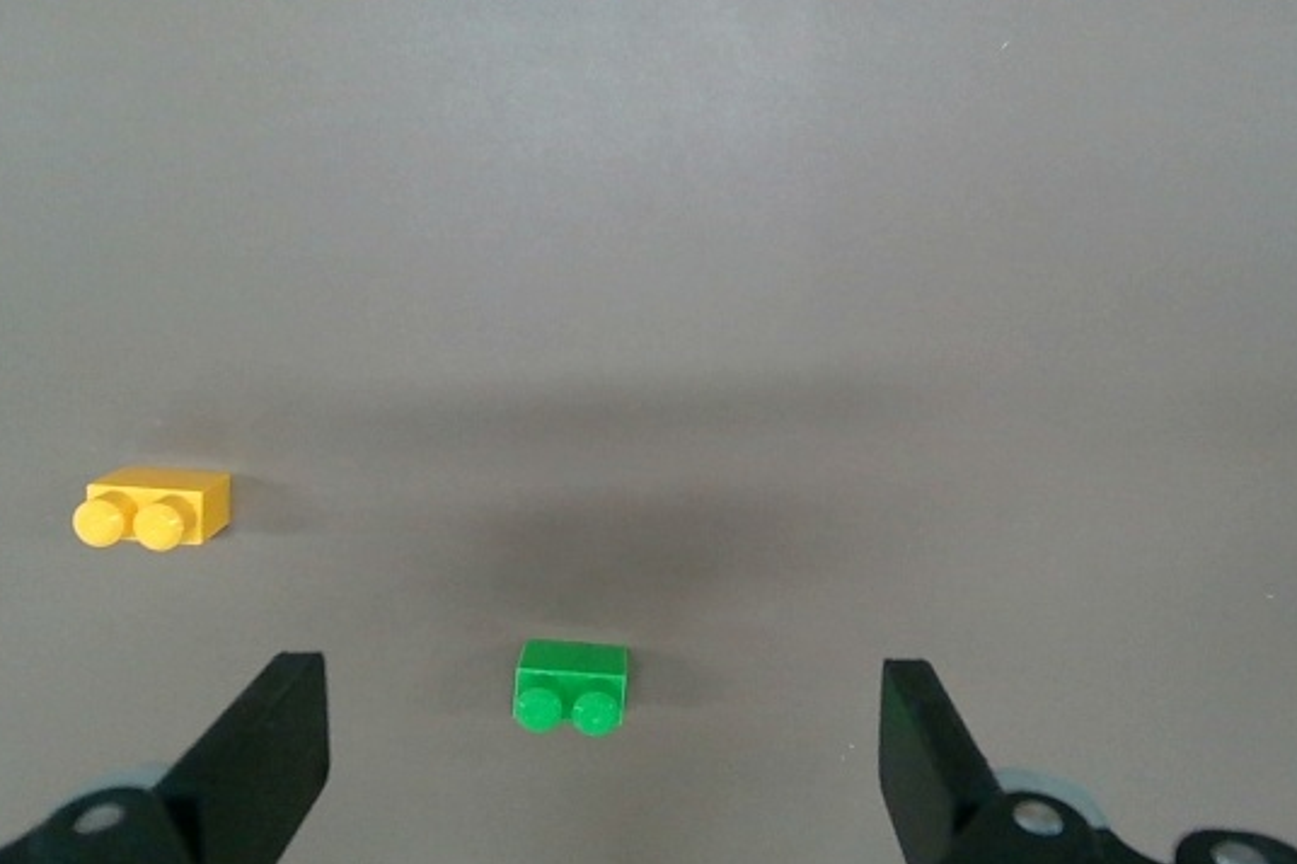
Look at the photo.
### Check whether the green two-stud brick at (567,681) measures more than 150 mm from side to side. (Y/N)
N.

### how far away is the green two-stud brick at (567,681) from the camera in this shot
53.1 cm.

